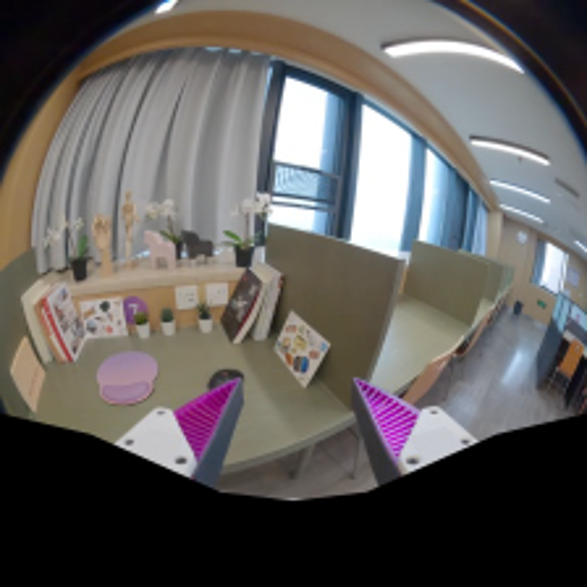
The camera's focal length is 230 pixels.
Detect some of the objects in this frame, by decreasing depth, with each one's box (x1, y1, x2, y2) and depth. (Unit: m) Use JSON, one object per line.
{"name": "small potted plant", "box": [197, 301, 212, 333], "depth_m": 0.822}
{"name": "book", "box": [252, 265, 283, 341], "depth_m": 0.807}
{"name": "book", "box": [220, 267, 262, 343], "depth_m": 0.795}
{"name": "white orchid plant", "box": [144, 199, 181, 244], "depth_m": 0.794}
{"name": "white orchid plant", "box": [223, 194, 273, 249], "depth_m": 0.782}
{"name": "white horse figurine", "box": [144, 231, 176, 270], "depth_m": 0.767}
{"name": "small potted plant", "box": [160, 307, 176, 335], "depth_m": 0.757}
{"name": "wooden mannequin figure", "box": [121, 191, 139, 267], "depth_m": 0.720}
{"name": "small potted plant", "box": [134, 312, 149, 338], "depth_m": 0.690}
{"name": "book", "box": [275, 312, 330, 388], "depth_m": 0.673}
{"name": "black computer mouse", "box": [207, 369, 244, 388], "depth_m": 0.566}
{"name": "purple mouse pad", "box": [97, 351, 157, 404], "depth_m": 0.514}

